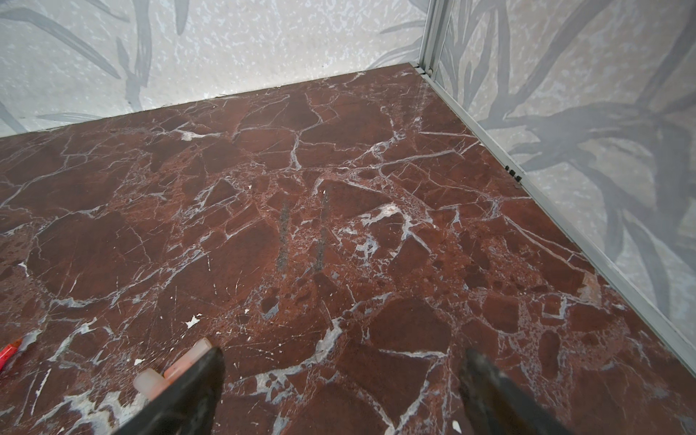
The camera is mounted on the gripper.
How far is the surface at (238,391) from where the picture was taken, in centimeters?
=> 20.5
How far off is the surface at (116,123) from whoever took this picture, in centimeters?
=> 43.0
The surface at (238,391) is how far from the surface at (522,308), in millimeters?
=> 265
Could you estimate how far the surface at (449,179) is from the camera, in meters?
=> 0.327
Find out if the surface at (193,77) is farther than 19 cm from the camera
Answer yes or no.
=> Yes.
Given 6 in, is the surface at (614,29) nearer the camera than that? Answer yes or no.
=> No.
